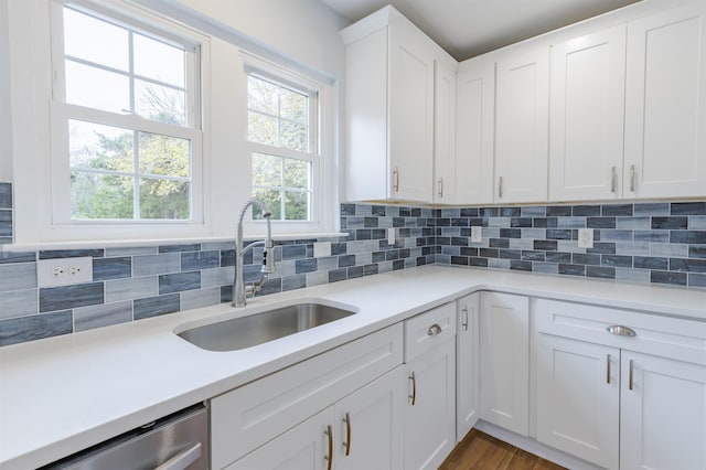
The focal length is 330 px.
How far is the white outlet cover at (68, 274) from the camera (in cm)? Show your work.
Edge pixels: (37, 274), (92, 270)
Real span ≈ 18.1 cm
Apparent span = √((92 − 37)² + (274 − 270)²) = 55 px
Distance = focal length × real span ÷ apparent span = 330 × 18.1 ÷ 55 = 108.6 cm
